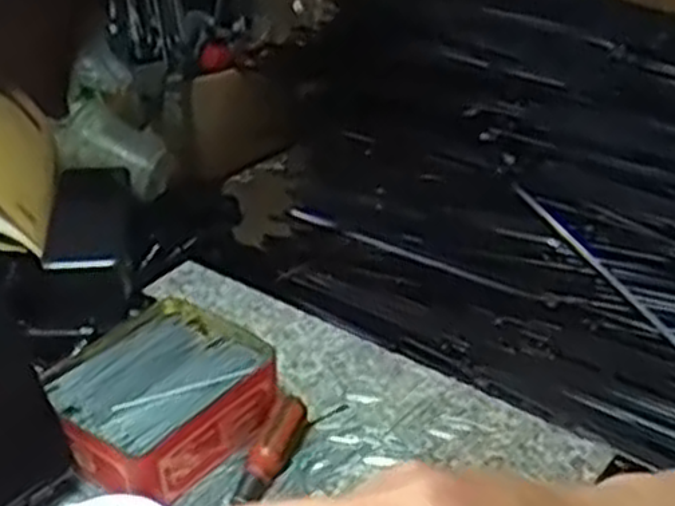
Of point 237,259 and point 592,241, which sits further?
point 237,259

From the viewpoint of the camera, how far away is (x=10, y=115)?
29.94 inches

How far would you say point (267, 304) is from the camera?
71.6 cm

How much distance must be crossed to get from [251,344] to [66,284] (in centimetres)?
14.6

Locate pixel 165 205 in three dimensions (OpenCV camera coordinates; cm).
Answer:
(-14.7, -4.0, 83.1)

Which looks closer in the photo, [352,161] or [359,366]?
[359,366]

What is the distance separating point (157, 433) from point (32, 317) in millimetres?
162

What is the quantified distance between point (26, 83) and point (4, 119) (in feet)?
0.48

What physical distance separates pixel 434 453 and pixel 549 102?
0.29 meters

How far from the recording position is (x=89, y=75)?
851 mm

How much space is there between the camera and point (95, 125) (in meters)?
0.84

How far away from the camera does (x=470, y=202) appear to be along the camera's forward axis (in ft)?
2.38

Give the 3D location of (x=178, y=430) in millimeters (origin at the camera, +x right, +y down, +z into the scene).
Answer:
(-90, 101, 544)

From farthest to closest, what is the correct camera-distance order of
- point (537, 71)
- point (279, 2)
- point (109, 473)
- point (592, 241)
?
point (279, 2) > point (537, 71) > point (592, 241) > point (109, 473)

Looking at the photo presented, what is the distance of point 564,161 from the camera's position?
70.7 cm

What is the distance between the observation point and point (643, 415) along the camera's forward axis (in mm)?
603

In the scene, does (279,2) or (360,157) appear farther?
(279,2)

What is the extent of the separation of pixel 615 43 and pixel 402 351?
0.909 feet

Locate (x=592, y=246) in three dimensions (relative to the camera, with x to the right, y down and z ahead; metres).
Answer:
(0.175, -0.003, 0.678)

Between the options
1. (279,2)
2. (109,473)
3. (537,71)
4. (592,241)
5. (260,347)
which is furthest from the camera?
(279,2)

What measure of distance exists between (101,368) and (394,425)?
7.26 inches

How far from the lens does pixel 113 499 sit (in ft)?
1.69

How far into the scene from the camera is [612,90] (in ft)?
2.35
